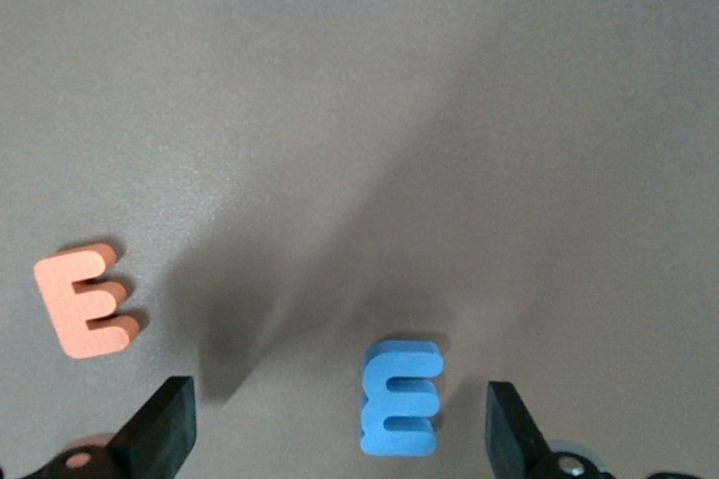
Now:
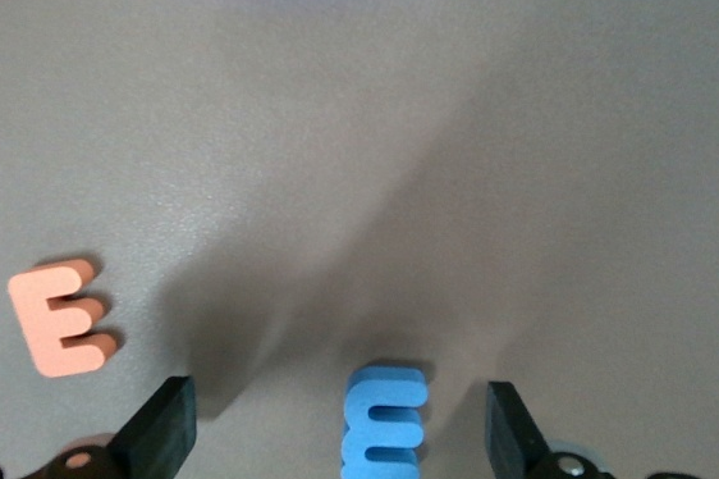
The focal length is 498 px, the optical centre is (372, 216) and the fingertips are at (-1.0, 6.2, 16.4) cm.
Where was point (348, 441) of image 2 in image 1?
[367, 412]
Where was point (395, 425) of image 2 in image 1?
[412, 396]
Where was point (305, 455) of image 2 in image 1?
[325, 426]
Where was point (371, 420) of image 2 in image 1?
[389, 391]
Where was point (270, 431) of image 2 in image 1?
[290, 404]
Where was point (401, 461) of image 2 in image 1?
[418, 430]
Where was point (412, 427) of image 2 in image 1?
[428, 397]
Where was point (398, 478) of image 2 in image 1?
[416, 446]
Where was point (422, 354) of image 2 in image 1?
[436, 326]
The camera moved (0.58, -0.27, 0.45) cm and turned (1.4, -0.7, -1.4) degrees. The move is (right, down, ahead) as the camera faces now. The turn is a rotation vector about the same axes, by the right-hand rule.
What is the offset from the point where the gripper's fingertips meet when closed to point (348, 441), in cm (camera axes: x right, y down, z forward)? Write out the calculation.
In image 1: (367, 412)
Lens distortion: small
Corrected for the turn = (367, 412) rotated by (-1.4, 0.7, 1.4) degrees = (368, 426)
Disparity in x = 368 - 348 = 20 px
Pixels from centre = 368 - 372 = -4 px
Depth = (focal length · move right - pixels from centre · move ahead) / disparity = (498 · 0.58 - (-4) · 0.45) / 20 = (288.84 - (-1.8)) / 20 = 290.64 / 20 = 14.5 cm
Right of the camera = (x - centre x) · depth / focal length = (348 - 372) · 14.5 / 498 = -0.7 cm
Down from the camera = (y - centre y) · depth / focal length = (441 - 216) · 14.5 / 498 = 6.6 cm
Offset = (right, down, depth) - fingertips = (-0.7, 6.6, 14.5) - (-1.0, 6.2, 16.4) = (0.3, 0.4, -1.9) cm
Between the fingers? yes
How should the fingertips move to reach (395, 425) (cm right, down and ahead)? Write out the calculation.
In image 1: (412, 396)
Lens distortion: small
Corrected for the turn = (412, 396) rotated by (-1.4, 0.7, 1.4) degrees = (414, 411)
Disparity in x = 414 - 395 = 19 px
Pixels from centre = 414 - 372 = 42 px
Depth = (focal length · move right - pixels from centre · move ahead) / disparity = (498 · 0.58 - 42 · 0.45) / 19 = (288.84 - 18.9) / 19 = 269.94 / 19 = 14.2 cm
Right of the camera = (x - centre x) · depth / focal length = (395 - 372) · 14.2 / 498 = 0.7 cm
Down from the camera = (y - centre y) · depth / focal length = (425 - 216) · 14.2 / 498 = 6.0 cm
Offset = (right, down, depth) - fingertips = (0.7, 6.0, 14.2) - (-1.0, 6.2, 16.4) = (1.7, -0.2, -2.2) cm
Between the fingers? yes
